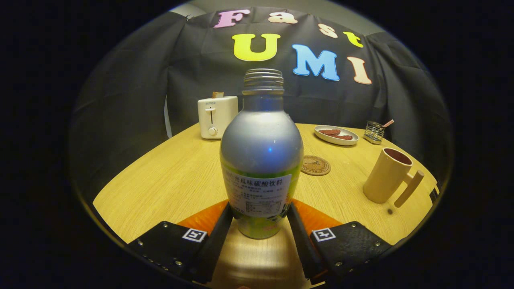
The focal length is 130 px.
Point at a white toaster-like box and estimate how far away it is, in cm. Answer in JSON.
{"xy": [218, 109], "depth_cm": 38.0}
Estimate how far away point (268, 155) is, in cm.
7.4
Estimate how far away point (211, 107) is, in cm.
37.4
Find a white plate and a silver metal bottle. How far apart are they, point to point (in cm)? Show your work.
White plate: pixel (332, 139), depth ≈ 41.3 cm
Silver metal bottle: pixel (261, 151), depth ≈ 7.3 cm
Offset across the image ≈ 25.3 cm
Depth offset = 41.3 - 7.3 = 34.0 cm
Total distance = √(offset across the image² + depth offset²) = √(25.3² + 34.0²) = 42.4 cm
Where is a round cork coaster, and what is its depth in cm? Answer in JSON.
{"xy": [315, 165], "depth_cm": 28.5}
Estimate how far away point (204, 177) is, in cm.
23.5
